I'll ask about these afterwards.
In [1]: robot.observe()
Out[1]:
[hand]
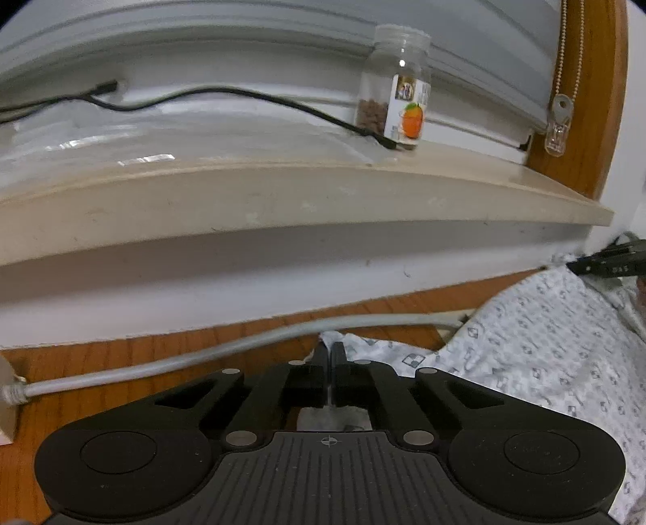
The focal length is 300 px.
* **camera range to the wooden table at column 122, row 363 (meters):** 0.145
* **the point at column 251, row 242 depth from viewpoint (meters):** 0.167
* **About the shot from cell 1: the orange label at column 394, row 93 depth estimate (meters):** 0.164
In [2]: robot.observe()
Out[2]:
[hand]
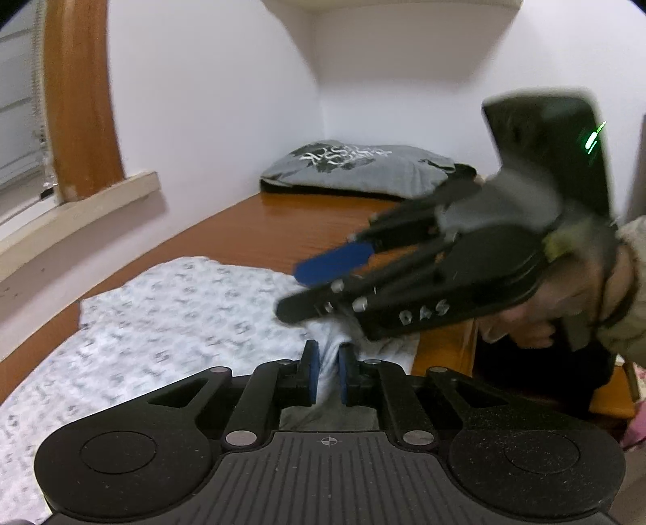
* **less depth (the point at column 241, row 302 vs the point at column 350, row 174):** point at column 241, row 302
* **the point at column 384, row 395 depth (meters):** 0.079
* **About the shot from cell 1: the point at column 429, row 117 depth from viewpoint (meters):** 0.263
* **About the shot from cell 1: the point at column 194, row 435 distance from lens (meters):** 0.057
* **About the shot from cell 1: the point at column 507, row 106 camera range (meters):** 0.260
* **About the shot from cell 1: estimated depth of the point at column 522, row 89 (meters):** 0.252
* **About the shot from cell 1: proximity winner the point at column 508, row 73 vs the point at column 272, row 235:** point at column 272, row 235
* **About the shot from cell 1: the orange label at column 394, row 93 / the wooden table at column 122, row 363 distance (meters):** 0.237
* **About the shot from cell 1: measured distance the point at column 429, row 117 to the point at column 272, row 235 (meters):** 0.213
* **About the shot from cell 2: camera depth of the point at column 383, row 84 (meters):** 0.644
